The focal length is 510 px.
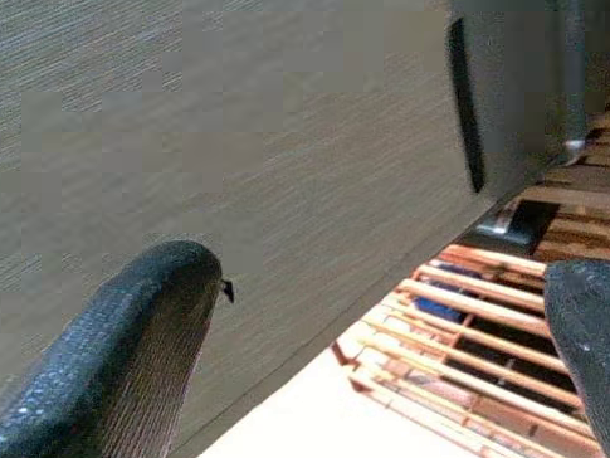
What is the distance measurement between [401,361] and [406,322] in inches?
4.85

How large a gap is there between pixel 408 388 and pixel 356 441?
12.8 cm

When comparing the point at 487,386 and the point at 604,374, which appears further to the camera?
the point at 487,386

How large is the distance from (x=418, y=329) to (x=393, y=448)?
0.215 m

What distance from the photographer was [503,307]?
655 millimetres

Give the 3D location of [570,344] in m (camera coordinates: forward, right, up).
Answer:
(0.086, 0.047, -0.020)

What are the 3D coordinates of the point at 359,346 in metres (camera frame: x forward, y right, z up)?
(0.924, 0.099, -0.214)

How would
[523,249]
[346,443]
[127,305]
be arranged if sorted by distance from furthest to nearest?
[346,443] → [523,249] → [127,305]

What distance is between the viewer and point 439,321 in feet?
2.542

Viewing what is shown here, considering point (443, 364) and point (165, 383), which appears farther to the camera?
point (443, 364)

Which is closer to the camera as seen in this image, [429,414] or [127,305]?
[127,305]

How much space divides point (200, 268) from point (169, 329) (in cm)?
1.7

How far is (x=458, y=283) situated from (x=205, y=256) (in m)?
0.655

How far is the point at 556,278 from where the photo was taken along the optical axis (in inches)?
3.58

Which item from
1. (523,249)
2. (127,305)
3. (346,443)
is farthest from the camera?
(346,443)

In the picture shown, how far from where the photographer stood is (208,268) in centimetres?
9.7

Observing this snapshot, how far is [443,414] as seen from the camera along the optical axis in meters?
0.854

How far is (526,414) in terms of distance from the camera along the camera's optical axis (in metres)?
0.776

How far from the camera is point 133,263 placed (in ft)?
0.284

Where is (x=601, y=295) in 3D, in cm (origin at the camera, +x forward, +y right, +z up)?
(7.7, 4.7, -1.0)

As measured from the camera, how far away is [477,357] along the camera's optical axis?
2.430 feet

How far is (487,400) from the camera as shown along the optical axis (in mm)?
825
